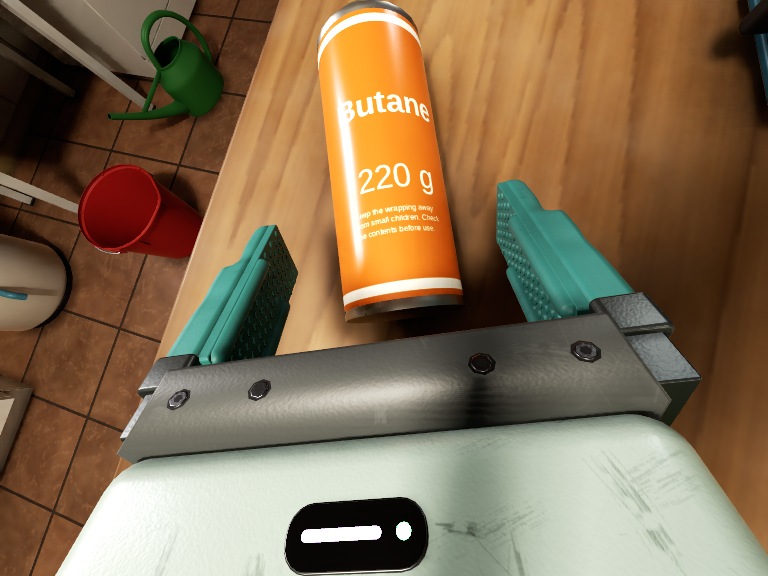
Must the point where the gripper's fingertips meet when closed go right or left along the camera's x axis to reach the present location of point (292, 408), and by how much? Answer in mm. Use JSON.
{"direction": "left", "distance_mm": 19}

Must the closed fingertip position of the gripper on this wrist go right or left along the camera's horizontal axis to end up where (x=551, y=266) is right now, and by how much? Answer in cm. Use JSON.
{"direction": "right", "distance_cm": 4.4}

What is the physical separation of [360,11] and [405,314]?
161 millimetres

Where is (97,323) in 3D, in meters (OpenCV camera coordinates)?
(-1.096, 0.136, 1.284)

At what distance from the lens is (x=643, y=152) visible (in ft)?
0.673

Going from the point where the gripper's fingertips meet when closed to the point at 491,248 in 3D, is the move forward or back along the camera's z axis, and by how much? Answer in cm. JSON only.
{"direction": "forward", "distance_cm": 5.9}

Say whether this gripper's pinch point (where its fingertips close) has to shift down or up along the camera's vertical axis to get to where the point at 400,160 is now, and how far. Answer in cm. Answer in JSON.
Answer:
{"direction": "up", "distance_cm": 3.6}

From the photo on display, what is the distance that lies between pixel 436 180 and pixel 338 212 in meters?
0.053

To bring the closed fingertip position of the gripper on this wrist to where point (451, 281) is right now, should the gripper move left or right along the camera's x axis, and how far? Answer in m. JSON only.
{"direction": "right", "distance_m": 0.031}

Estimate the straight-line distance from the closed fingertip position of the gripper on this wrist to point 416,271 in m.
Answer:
0.022

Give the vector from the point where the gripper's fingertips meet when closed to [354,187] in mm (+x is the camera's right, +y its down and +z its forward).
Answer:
(-16, -24, 14)

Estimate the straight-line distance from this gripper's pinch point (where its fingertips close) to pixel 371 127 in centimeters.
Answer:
5.6

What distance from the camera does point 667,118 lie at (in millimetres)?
206

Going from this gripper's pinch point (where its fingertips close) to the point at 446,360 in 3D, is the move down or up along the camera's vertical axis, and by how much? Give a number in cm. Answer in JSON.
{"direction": "down", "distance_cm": 3.9}

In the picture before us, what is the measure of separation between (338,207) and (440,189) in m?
0.054

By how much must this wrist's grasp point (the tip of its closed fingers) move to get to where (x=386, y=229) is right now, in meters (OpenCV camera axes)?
(-0.001, -0.002, 0.005)

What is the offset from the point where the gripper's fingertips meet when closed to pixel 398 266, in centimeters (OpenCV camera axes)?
(0.5, 1.6, 0.2)

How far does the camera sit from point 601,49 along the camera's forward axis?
0.219 meters

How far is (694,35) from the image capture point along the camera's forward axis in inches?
8.31

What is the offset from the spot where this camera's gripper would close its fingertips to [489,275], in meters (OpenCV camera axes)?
(0.063, 0.018, 0.056)
